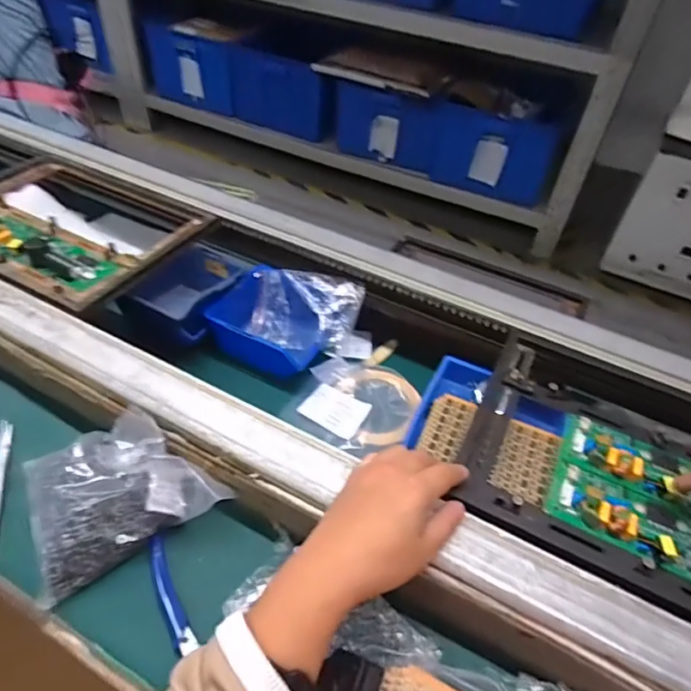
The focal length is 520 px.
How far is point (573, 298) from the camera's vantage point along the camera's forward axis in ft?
2.58

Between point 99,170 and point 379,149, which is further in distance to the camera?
point 379,149

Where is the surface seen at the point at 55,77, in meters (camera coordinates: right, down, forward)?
(-0.669, -0.618, 1.198)

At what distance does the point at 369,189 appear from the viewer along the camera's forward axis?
8.343ft

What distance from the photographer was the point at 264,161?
2732 mm

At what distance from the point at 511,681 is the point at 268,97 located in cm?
263.8

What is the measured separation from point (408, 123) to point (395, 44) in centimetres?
34.5

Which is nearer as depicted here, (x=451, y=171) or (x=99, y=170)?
(x=99, y=170)

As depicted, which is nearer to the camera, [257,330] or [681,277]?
[257,330]

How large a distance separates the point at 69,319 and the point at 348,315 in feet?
0.97

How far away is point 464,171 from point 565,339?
186.2 cm

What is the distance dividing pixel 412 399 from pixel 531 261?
184.6cm

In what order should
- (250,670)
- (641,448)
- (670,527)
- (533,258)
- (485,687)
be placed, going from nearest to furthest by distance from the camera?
(250,670) → (485,687) → (670,527) → (641,448) → (533,258)

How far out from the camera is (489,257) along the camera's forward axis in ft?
6.91

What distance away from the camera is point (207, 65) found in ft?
8.43

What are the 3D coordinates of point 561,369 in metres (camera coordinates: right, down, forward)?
(0.228, 0.026, 0.549)

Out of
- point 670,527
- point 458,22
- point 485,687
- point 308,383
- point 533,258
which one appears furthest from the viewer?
point 533,258

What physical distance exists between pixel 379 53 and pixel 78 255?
211.9 cm

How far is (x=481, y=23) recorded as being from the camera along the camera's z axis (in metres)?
1.90

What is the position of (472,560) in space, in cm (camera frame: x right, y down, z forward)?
(8.7, 14.7, 35.6)

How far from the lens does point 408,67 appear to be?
227.6cm

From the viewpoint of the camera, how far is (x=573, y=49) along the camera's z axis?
1774mm

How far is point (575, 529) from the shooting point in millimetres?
394
